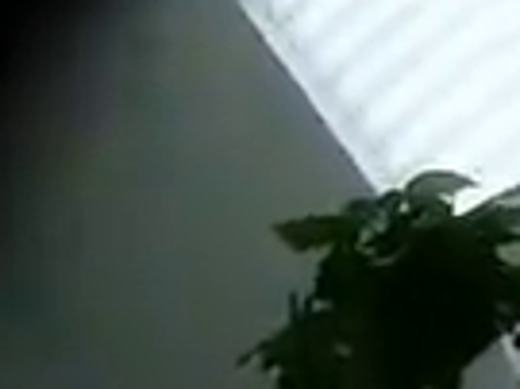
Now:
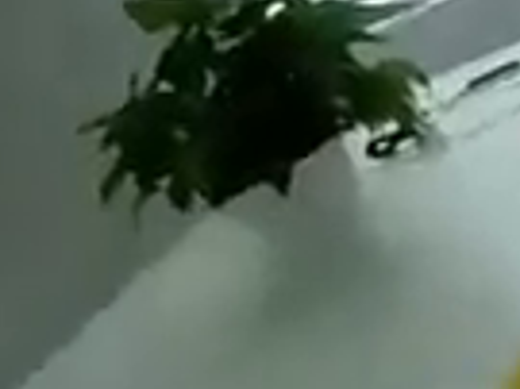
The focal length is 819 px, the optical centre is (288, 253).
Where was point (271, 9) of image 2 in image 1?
[418, 221]
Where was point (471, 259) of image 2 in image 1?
out of view
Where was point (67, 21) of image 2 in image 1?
[196, 236]
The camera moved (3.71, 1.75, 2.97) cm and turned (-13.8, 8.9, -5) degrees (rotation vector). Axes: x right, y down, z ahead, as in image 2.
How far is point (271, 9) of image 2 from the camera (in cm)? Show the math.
Same point in image 1: (418, 221)
Lens distortion: too large to triangulate
Estimated depth ≈ 84.1 cm
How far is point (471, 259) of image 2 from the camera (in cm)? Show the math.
Same point in image 1: out of view, so can't triangulate
Estimated depth ≈ 71.9 cm
